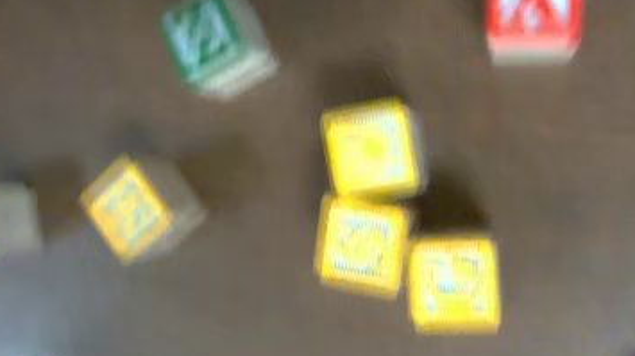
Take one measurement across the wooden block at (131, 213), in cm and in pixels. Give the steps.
Real span ≈ 4.1 cm
Endpoints: (102, 233), (183, 179)
Span in pixels = sqrt((183 - 102)^2 + (233 - 179)^2) = 97 px
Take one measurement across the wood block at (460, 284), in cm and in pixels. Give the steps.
Real span ≈ 3.1 cm
Endpoints: (410, 284), (498, 284)
Span in pixels = 498 - 410 = 88 px
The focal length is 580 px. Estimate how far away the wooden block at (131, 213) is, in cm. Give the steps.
Distance = focal length * real span / span in pixels = 580 * 4.1 / 97 = 24.5 cm
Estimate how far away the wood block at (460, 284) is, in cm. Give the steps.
Distance = focal length * real span / span in pixels = 580 * 3.1 / 88 = 20.4 cm
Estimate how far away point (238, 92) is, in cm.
26.0
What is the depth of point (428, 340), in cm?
24.3
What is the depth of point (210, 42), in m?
0.227
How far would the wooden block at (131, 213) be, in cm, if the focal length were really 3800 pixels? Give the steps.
Distance = focal length * real span / span in pixels = 3800 * 4.1 / 97 = 160.6 cm
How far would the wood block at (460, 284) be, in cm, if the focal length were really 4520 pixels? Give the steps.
Distance = focal length * real span / span in pixels = 4520 * 3.1 / 88 = 159.2 cm
